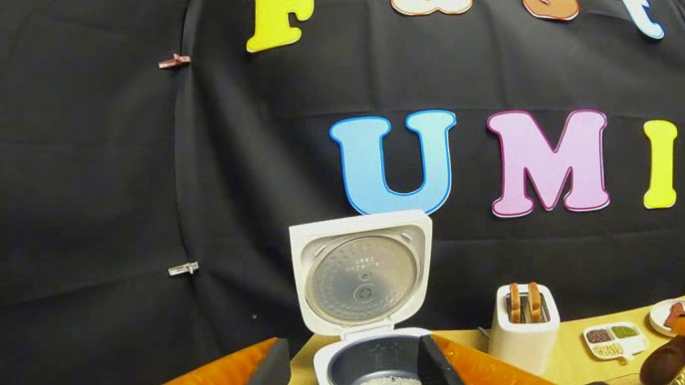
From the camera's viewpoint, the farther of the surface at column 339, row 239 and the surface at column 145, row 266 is the surface at column 145, row 266.
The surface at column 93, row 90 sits 24.7 inches from the camera.
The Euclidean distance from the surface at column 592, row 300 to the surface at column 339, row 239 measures 32.6 inches.
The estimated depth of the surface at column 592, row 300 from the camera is 26.8 inches.
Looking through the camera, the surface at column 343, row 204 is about 34.4 inches away.
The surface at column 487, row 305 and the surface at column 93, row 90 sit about 50.8 inches from each other.
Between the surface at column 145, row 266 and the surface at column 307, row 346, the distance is 20.5 inches.
